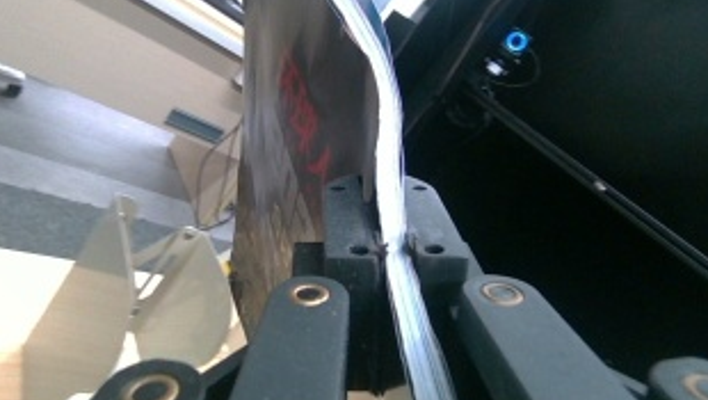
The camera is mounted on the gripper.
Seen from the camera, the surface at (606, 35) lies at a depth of 4.8 feet.
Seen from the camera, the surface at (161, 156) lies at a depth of 7.2 feet.
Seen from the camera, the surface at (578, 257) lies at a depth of 4.4 feet.
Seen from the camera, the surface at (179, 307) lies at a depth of 1.4 feet.
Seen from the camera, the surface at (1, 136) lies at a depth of 5.2 feet.
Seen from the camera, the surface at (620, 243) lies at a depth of 4.2 feet.
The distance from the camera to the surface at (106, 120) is 6.9 feet.
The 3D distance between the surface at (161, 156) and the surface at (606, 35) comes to 5.9 feet.
